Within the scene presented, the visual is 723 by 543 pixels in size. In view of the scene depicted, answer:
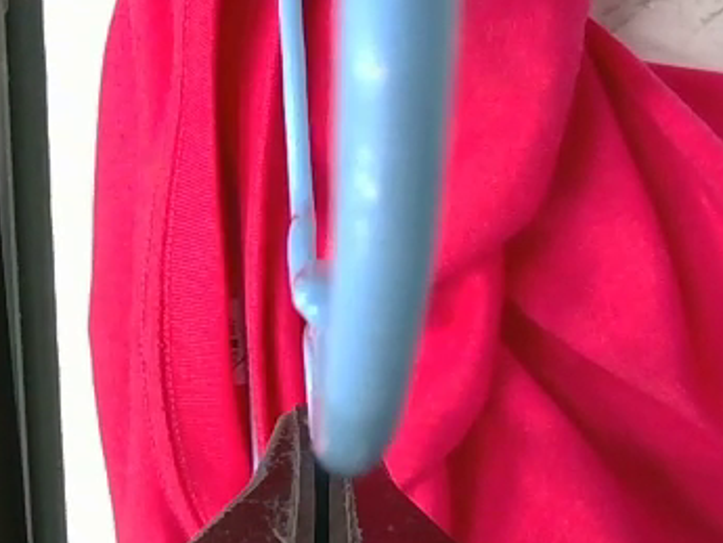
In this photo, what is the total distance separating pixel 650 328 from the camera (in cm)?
19.0

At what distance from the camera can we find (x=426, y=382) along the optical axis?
19.3cm

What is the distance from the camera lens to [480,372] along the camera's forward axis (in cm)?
19.1

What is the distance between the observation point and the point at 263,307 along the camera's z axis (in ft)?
0.65

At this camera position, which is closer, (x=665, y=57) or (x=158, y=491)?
(x=665, y=57)

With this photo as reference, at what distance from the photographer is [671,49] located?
19.5cm

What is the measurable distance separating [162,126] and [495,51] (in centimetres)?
8.4

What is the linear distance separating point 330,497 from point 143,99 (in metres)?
0.14

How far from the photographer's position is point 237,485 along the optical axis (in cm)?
20.5

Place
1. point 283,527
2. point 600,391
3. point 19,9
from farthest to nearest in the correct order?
point 19,9, point 600,391, point 283,527

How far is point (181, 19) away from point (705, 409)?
149 mm

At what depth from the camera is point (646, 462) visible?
198mm

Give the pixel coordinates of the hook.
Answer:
(384, 141)

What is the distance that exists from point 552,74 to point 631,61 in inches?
0.96

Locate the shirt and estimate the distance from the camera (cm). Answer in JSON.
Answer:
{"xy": [719, 288], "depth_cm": 18.3}

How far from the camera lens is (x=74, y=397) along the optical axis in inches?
10.92

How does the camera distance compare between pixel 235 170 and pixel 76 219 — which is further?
pixel 76 219

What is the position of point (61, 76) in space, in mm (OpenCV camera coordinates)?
(-94, -61, 259)

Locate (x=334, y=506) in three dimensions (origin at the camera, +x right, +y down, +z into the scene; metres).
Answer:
(-0.004, 0.030, 0.103)
